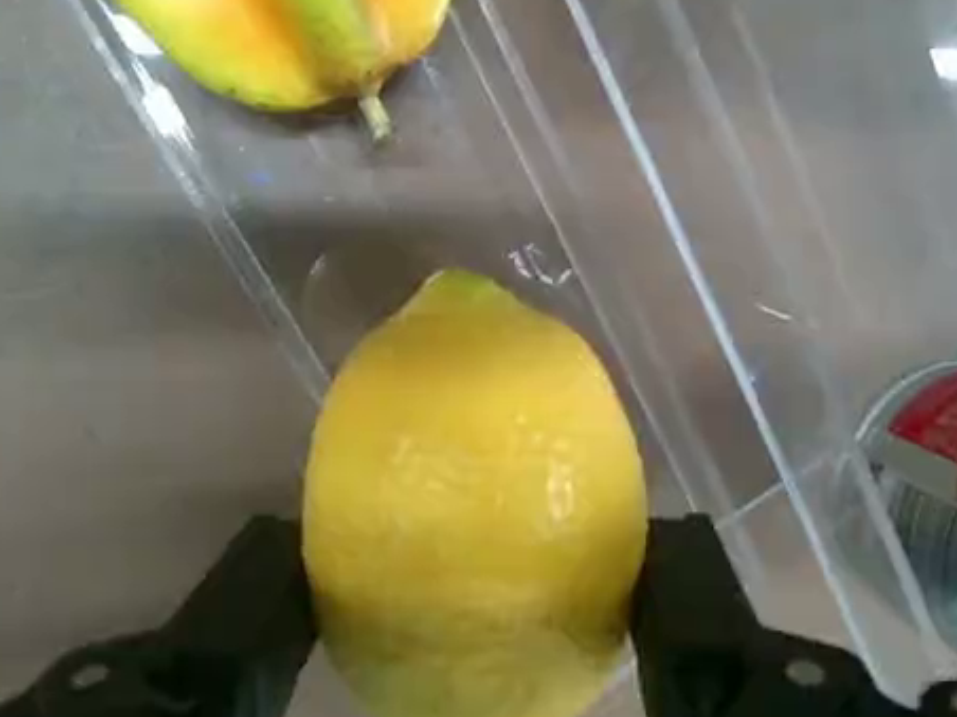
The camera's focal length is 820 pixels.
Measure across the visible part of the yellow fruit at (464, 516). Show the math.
Real span ≈ 5.1 cm
Opposite edges: (305, 482), (642, 556)
Apparent span = √((642 - 305)² + (556 - 482)²) = 345 px
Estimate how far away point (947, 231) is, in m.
0.260
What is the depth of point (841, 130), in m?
0.243
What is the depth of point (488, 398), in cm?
11.6
